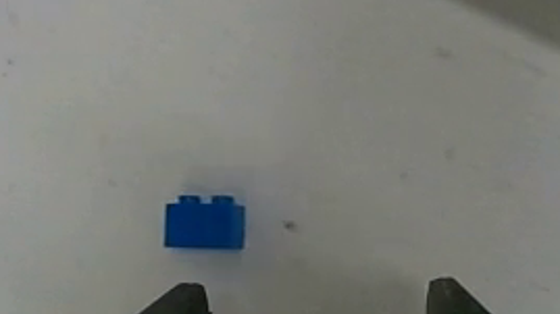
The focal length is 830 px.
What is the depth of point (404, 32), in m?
0.17
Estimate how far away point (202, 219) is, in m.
0.18
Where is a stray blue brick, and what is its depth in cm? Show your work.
Pixel: (200, 223)
Edges: (165, 223), (244, 223)
Size in pixels = 244 - 165 = 79 px
Actual size: about 1.7 cm
Depth = focal length * actual size / size in pixels = 830 * 1.7 / 79 = 17.9 cm
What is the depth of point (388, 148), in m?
0.17
